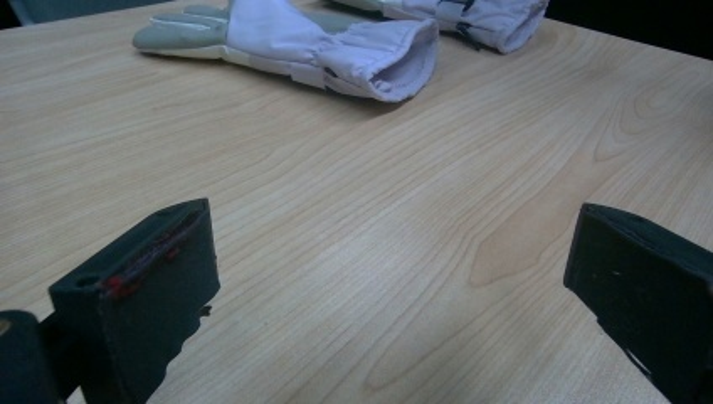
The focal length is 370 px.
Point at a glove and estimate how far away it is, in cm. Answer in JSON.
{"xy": [365, 59], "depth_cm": 23.5}
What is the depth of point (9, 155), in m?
0.203
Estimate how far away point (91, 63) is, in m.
0.298
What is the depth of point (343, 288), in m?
0.145
